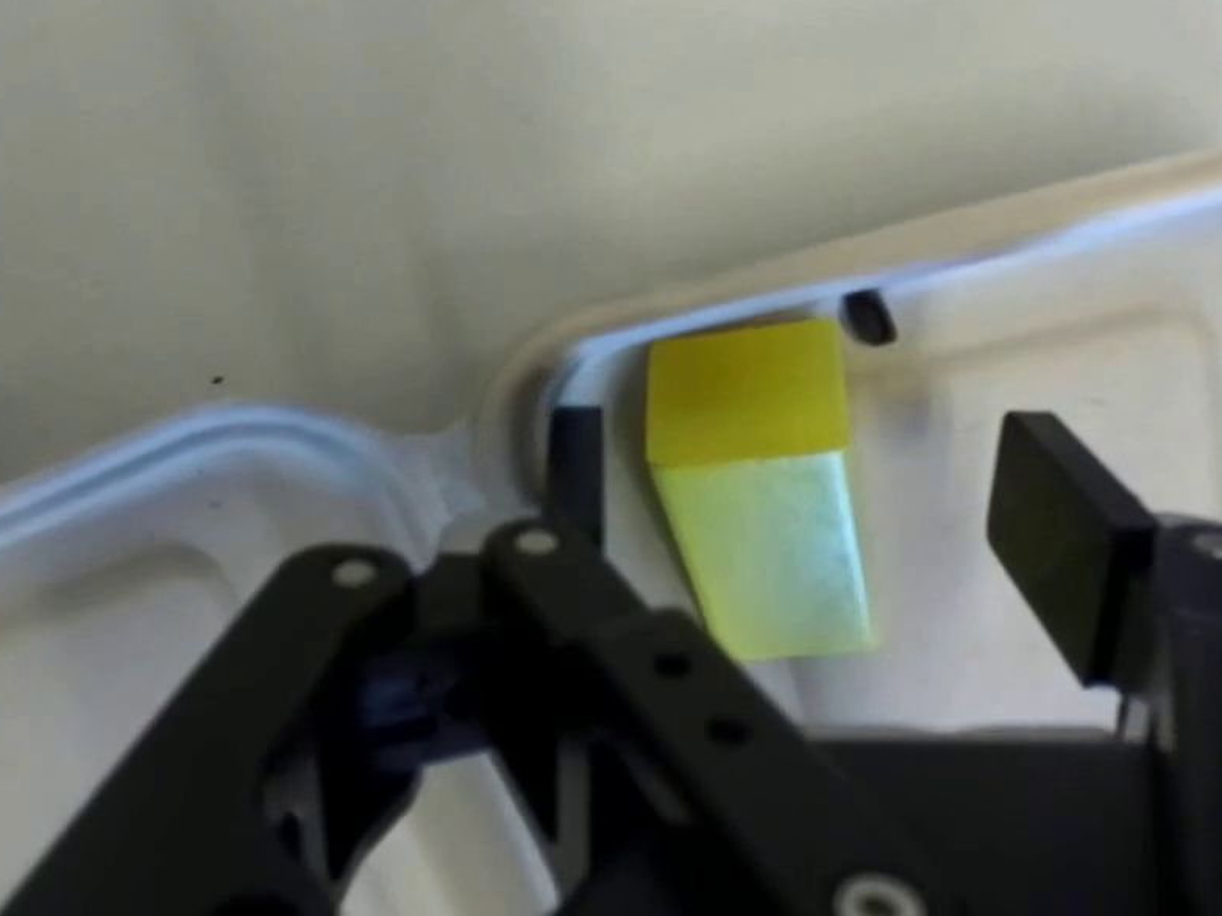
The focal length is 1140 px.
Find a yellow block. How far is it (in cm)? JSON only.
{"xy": [748, 398], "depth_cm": 17.5}
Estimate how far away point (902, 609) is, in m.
0.21
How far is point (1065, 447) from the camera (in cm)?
14.9
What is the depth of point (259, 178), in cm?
19.9
